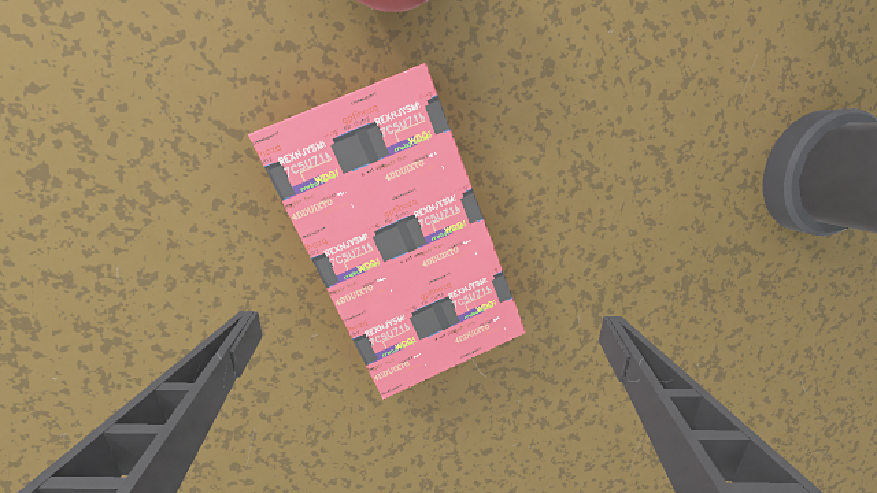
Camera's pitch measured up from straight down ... 18 deg
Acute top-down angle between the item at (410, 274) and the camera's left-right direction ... 68 deg
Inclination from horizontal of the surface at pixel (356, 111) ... 0 deg
